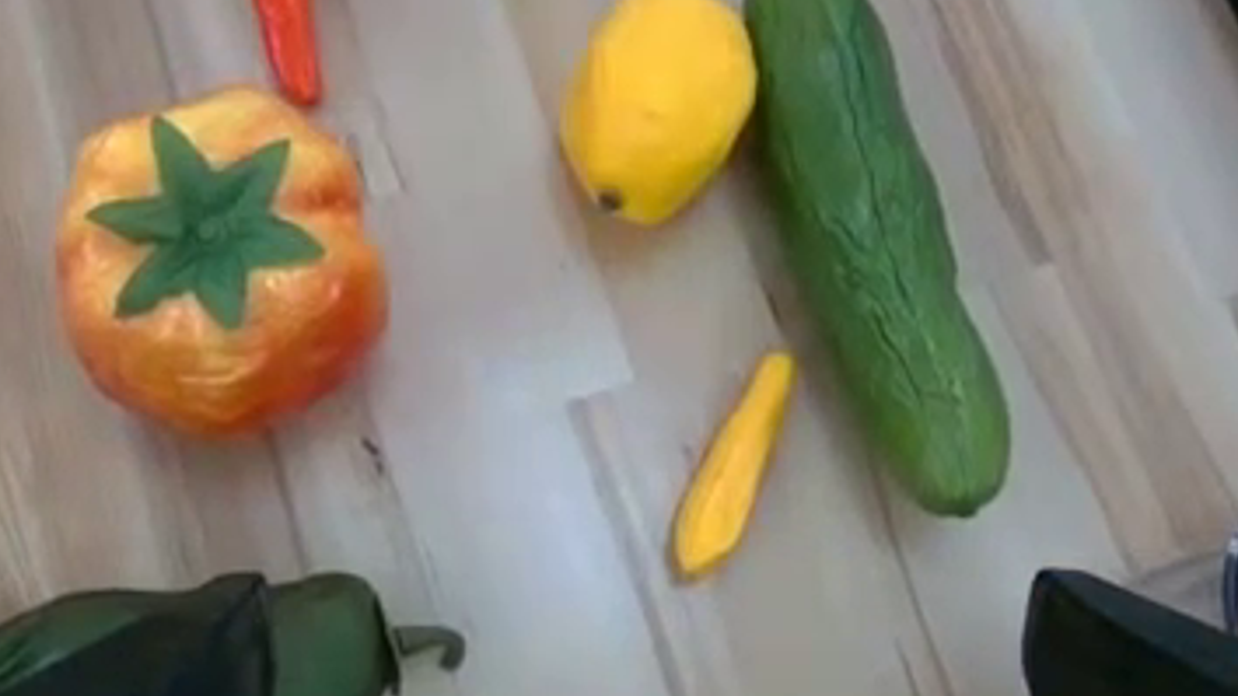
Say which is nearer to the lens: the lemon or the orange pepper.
The orange pepper, I think.
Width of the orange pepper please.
Around 6.6 centimeters, I'd say.
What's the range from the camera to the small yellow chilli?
Approximately 29.5 centimeters.
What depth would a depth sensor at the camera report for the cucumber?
The depth is 29.1 centimeters.
